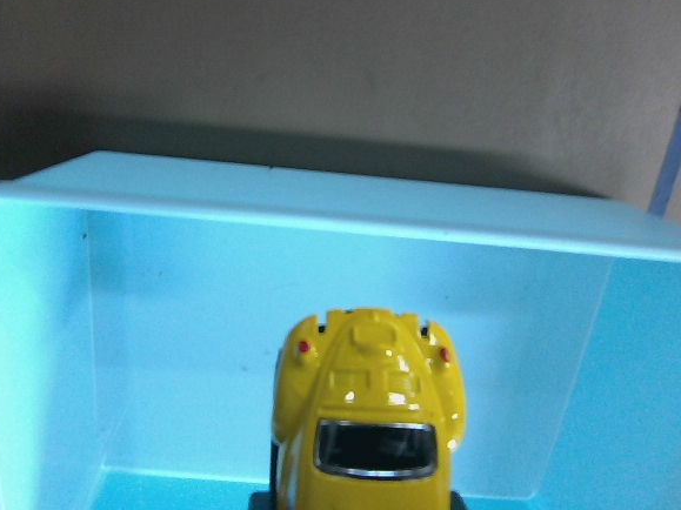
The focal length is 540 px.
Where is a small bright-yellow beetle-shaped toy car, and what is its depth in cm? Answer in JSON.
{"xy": [368, 409], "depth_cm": 12.9}
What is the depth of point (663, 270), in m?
0.28
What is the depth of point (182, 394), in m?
0.34
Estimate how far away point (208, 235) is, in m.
0.31
